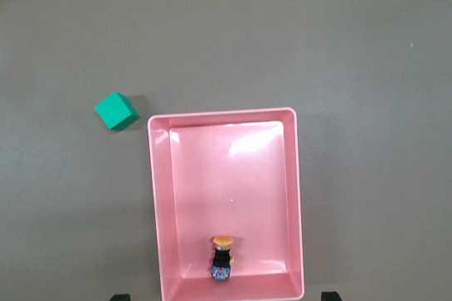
gripper aperture needed for the green cube located at (117, 112)? ~5.7 centimeters
Distance, the pink rectangular plastic bin located at (224, 166) to the green cube located at (117, 112)? ~21.5 centimeters
